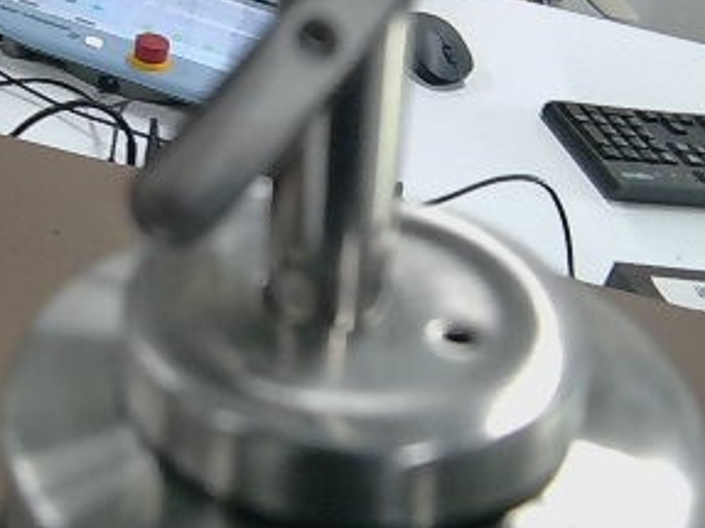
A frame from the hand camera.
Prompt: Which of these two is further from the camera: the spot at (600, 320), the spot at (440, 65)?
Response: I'd go with the spot at (440, 65).

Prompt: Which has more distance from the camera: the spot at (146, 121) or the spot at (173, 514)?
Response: That's the spot at (146, 121).

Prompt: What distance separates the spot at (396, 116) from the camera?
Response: I'd estimate 15.9cm.

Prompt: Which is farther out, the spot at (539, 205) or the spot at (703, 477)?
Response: The spot at (539, 205), I'd say.

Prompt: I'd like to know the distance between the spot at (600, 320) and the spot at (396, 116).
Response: Around 5.5cm.

